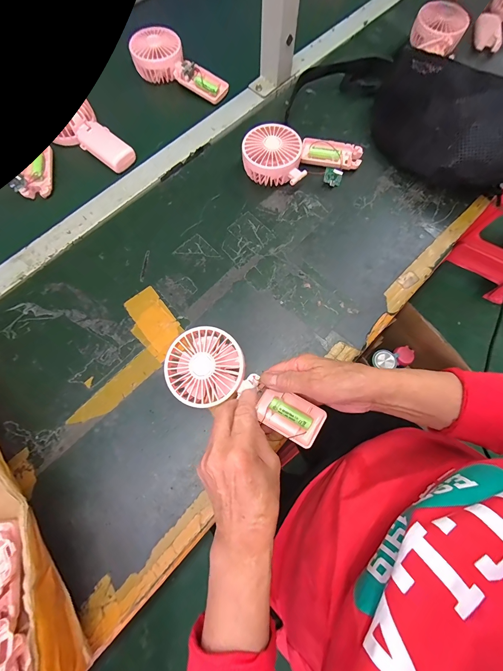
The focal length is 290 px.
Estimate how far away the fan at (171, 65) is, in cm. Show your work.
Endpoints: (138, 30), (215, 104)
Physical size ≈ 18.6 cm
Size in pixels = √((215 - 138)² + (104 - 30)²) = 107 px
Distance = focal length · physical size / size in pixels = 290 · 18.6 / 107 = 50.4 cm
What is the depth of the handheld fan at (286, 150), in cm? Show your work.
Endpoints: (241, 154), (363, 154)
Physical size ≈ 18.8 cm
Size in pixels = 363 - 241 = 122 px
Distance = focal length · physical size / size in pixels = 290 · 18.8 / 122 = 44.7 cm
